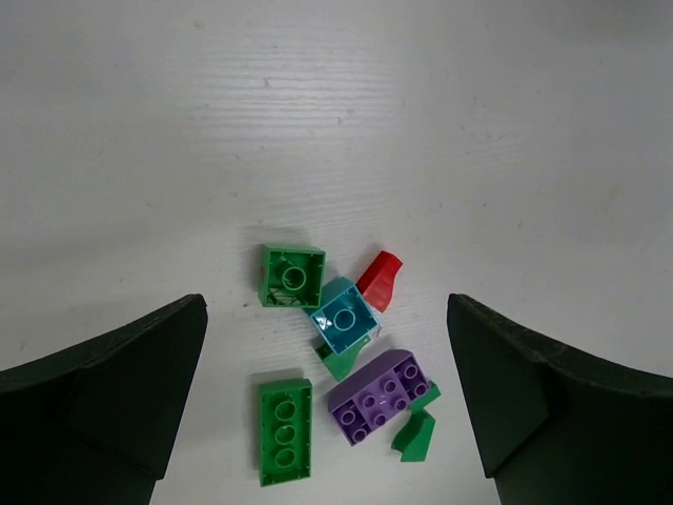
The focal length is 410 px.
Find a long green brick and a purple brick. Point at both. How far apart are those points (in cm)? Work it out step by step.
Long green brick: pixel (285, 431), depth ≈ 25.1 cm
Purple brick: pixel (384, 397), depth ≈ 25.7 cm
Difference across the image ≈ 6.4 cm
Depth difference = 25.7 - 25.1 = 0.6 cm
Straight-line distance = sqrt(difference across the image^2 + depth difference^2) = sqrt(6.4^2 + 0.6^2) = 6.4 cm
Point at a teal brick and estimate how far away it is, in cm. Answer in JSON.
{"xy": [345, 316], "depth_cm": 24.0}
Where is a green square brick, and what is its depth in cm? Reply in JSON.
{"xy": [292, 277], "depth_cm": 22.6}
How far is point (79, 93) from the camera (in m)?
0.191
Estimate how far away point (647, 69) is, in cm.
30.4
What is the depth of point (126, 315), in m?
0.216
